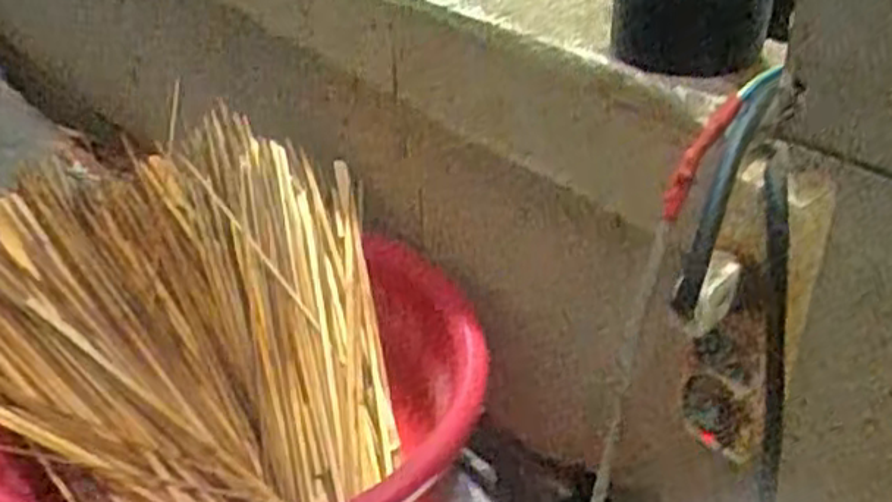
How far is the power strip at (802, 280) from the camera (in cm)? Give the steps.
Opposite edges: (825, 173), (723, 456)
Physical size ≈ 16.2 cm
Size in pixels = √((825 - 723)² + (456 - 173)²) = 301 px
Focal length ≈ 950 px
Depth = focal length × physical size / size in pixels = 950 × 16.2 / 301 = 51.1 cm
